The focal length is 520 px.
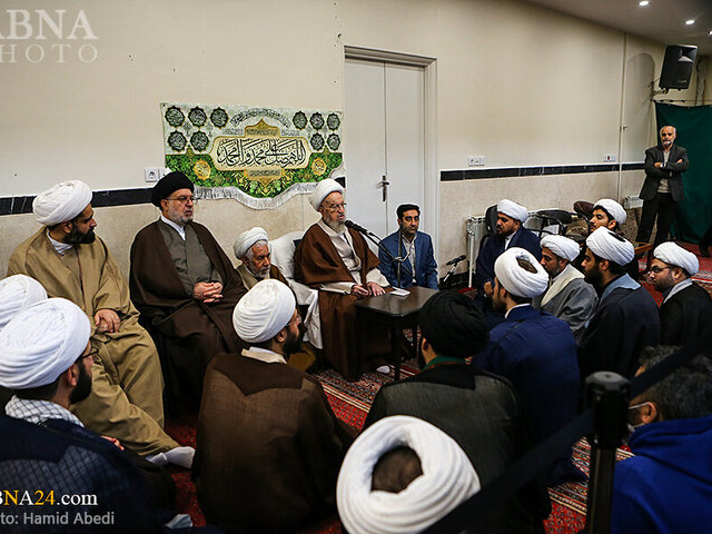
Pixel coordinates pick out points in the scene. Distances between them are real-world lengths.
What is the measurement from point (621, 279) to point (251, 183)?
109 inches

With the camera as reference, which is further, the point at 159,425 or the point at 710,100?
the point at 710,100

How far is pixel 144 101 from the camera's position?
3.61m

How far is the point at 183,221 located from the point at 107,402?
1.33 meters

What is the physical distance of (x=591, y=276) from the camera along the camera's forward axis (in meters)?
2.93

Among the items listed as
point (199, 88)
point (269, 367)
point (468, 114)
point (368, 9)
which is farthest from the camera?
point (468, 114)

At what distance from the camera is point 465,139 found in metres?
5.74

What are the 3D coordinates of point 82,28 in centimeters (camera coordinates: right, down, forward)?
(-172, -150, 330)

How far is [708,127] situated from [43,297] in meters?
9.43

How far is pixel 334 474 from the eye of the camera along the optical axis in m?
1.93

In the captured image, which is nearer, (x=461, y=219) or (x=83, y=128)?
(x=83, y=128)

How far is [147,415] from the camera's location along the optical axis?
2598 millimetres

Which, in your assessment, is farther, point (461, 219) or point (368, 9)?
point (461, 219)

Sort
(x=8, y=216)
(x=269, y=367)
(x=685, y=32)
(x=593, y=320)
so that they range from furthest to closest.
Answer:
(x=685, y=32)
(x=8, y=216)
(x=593, y=320)
(x=269, y=367)

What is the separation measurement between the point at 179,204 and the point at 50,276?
0.87m

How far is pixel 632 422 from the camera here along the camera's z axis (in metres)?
1.50

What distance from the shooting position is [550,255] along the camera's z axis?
3178mm

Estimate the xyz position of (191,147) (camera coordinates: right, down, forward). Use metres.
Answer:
(-1.21, -0.88, 3.87)

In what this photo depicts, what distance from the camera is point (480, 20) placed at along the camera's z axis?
18.5 ft

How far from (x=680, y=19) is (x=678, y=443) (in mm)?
7538

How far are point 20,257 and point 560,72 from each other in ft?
21.0

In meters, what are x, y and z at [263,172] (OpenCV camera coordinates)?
(-0.76, -0.76, 4.27)

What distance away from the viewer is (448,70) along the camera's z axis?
215 inches
